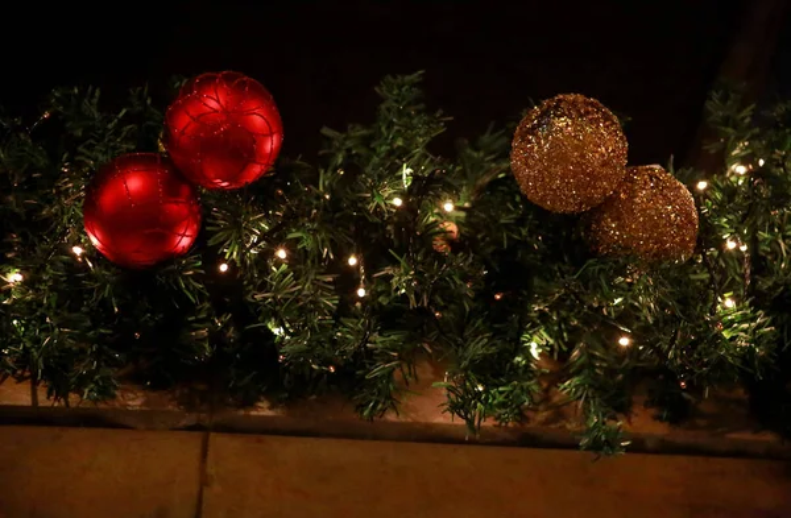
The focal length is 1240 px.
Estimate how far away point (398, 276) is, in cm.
90.6
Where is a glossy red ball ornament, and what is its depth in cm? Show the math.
Pixel: (223, 131)
Endpoints: (165, 135), (282, 127)
Span in pixels = √((282 - 165)² + (135 - 127)²) = 117 px
Physical span ≈ 7.8 cm
Depth = focal length · physical span / span in pixels = 1240 · 7.8 / 117 = 82.7 cm
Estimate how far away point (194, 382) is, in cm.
97.6
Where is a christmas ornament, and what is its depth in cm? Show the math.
Pixel: (568, 153)
Endpoints: (542, 206), (596, 100)
Span in pixels = √((596 - 542)² + (206 - 100)²) = 119 px
Physical span ≈ 8.4 cm
Depth = focal length · physical span / span in pixels = 1240 · 8.4 / 119 = 87.5 cm
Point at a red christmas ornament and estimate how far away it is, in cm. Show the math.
Pixel: (141, 211)
Endpoints: (87, 190), (197, 232)
Span in pixels = √((197 - 87)² + (232 - 190)²) = 118 px
Physical span ≈ 7.8 cm
Depth = focal length · physical span / span in pixels = 1240 · 7.8 / 118 = 82.0 cm
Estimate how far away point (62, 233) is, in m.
0.916
